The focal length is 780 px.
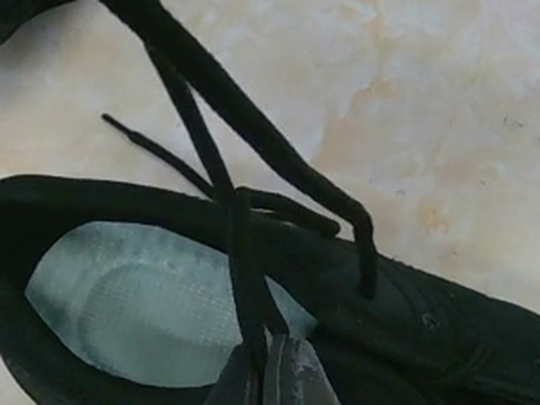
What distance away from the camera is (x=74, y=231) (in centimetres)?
21.6

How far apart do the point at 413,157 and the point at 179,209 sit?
0.413ft

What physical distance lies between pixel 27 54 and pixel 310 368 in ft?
0.924

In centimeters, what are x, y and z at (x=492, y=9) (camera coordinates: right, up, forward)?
(9.1, 7.8, 32.3)

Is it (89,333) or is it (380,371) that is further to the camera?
(89,333)

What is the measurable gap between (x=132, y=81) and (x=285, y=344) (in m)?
0.228

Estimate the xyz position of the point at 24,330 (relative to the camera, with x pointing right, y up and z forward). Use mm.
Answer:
(-62, -33, 196)

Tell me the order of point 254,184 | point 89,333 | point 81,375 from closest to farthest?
point 81,375
point 89,333
point 254,184

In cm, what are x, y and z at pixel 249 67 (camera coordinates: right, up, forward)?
(-0.9, 5.7, 33.5)

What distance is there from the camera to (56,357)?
19.7 centimetres

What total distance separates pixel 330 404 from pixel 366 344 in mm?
61

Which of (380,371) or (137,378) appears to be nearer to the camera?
(380,371)

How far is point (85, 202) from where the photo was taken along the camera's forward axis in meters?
0.204

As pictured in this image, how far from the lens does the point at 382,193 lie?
0.298 metres

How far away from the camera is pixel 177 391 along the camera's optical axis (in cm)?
19.1

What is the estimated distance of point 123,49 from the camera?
0.353 meters

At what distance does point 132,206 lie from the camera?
20.7 centimetres

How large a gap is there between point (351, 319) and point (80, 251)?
89mm

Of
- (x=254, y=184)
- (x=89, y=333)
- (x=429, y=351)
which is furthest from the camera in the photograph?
(x=254, y=184)

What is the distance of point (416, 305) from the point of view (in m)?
0.175

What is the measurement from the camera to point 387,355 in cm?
16.8

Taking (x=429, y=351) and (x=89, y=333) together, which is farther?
(x=89, y=333)

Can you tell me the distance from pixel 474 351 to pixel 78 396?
0.099 meters
